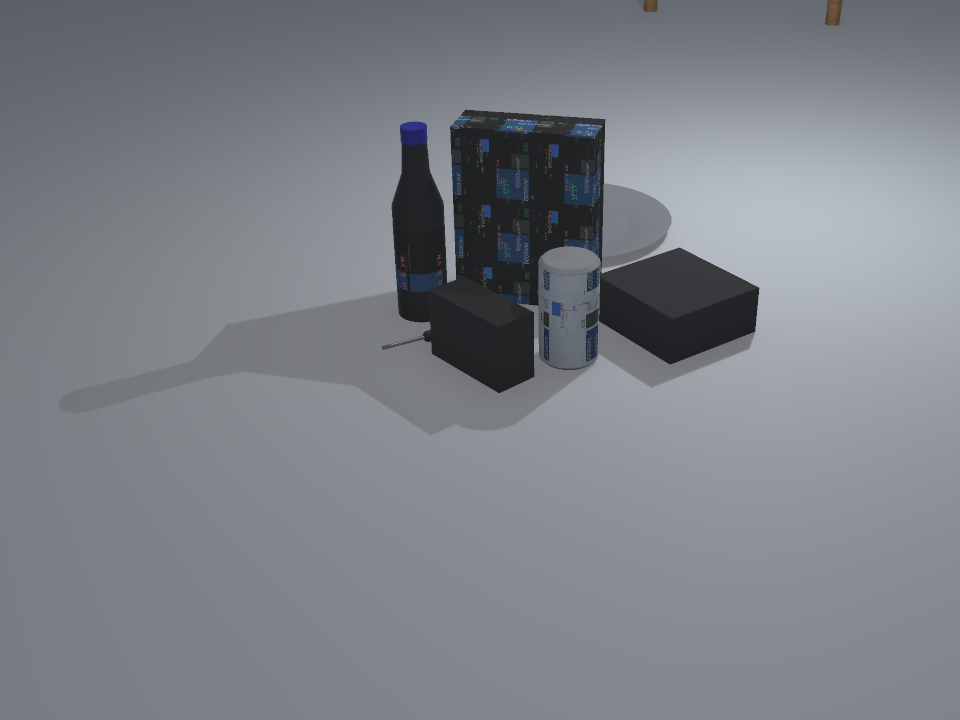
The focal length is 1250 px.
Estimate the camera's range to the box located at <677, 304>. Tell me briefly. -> Depth: 1.38 metres.
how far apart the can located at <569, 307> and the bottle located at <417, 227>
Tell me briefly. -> It comes to 0.21 metres.
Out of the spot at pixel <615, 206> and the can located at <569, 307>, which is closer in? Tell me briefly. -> Looks like the can located at <569, 307>.
